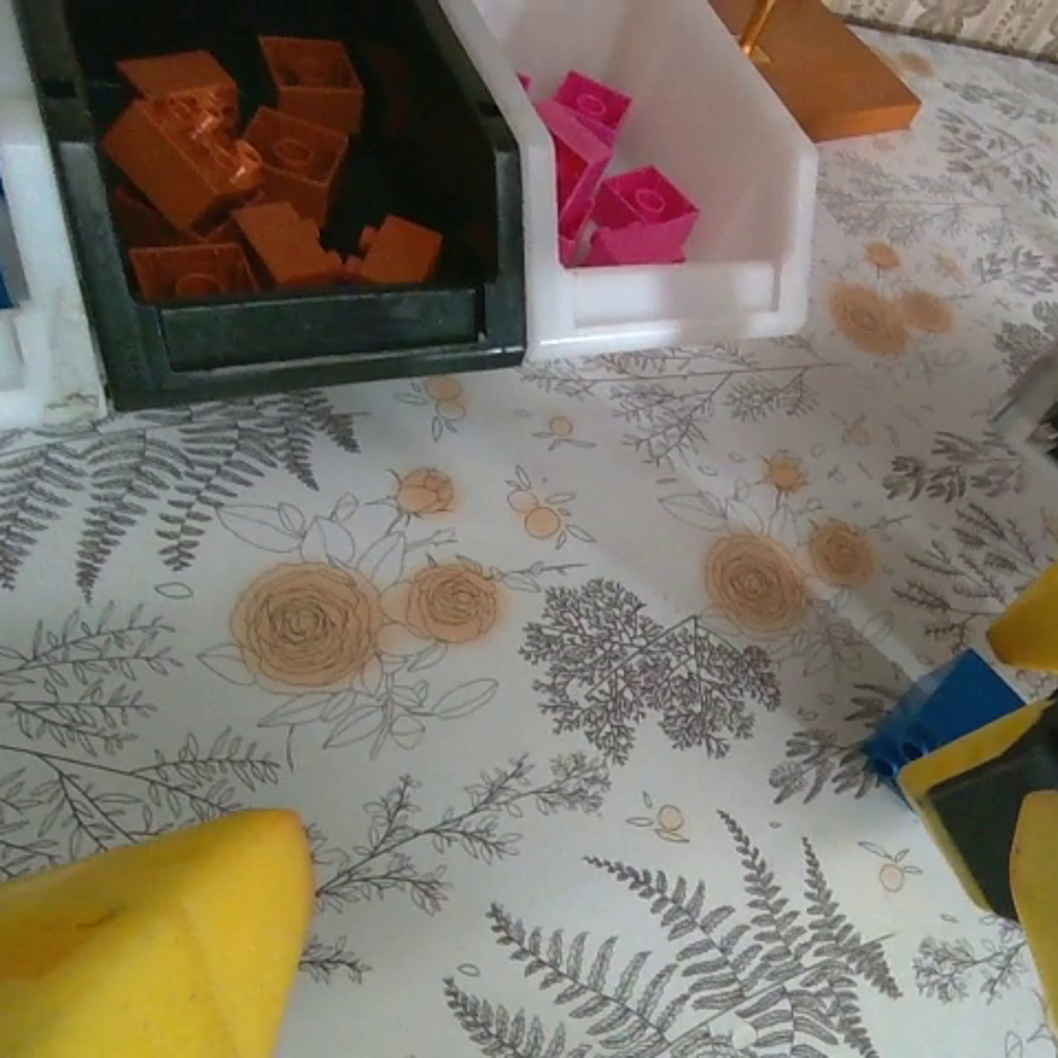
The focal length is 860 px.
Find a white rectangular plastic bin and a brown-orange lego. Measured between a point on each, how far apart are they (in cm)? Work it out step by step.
White rectangular plastic bin: pixel (708, 122), depth: about 34.6 cm
Brown-orange lego: pixel (316, 78), depth: about 32.4 cm
Gap across the image: about 15.1 cm
Depth gap = 34.6 - 32.4 = 2.2 cm
Straight-line distance = sqrt(gap across the image^2 + depth gap^2) = sqrt(15.1^2 + 2.2^2) = 15.3 cm
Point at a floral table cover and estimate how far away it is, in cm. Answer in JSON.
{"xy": [560, 633], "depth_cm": 26.6}
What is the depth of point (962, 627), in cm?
32.6
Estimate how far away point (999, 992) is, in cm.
25.4
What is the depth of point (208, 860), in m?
0.078
